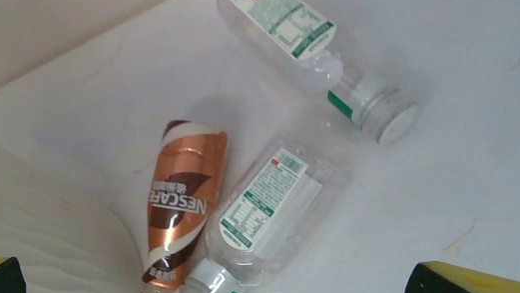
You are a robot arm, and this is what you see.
Question: Drawing a vertical line through the green-and-white label at pixel (297, 28), how many of the brown Nescafe bottle at pixel (189, 168) and the green-and-white label at pixel (297, 28) lie strictly to its left in the picture: none or one?
Answer: one

Question: When shrinking the frame from the left edge only, which survives the crop longest, the brown Nescafe bottle at pixel (189, 168) or the green-and-white label at pixel (297, 28)?
Answer: the green-and-white label

